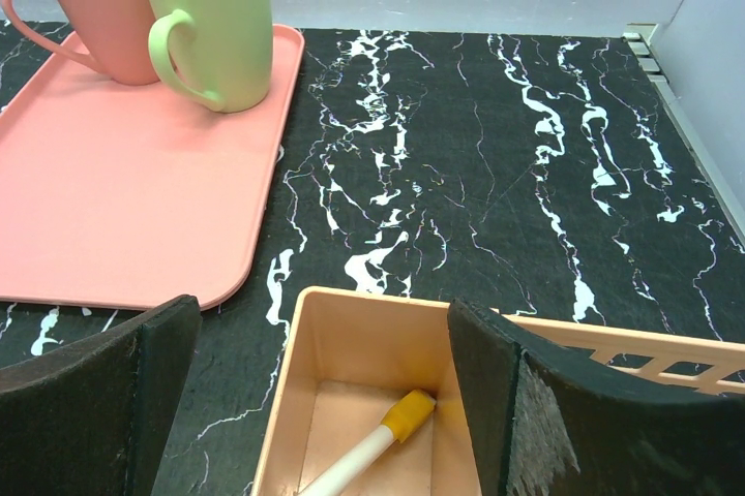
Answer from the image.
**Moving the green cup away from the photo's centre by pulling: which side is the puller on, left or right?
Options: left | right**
left

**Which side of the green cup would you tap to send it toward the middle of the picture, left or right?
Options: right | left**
left

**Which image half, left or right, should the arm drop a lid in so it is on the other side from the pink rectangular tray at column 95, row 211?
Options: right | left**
right

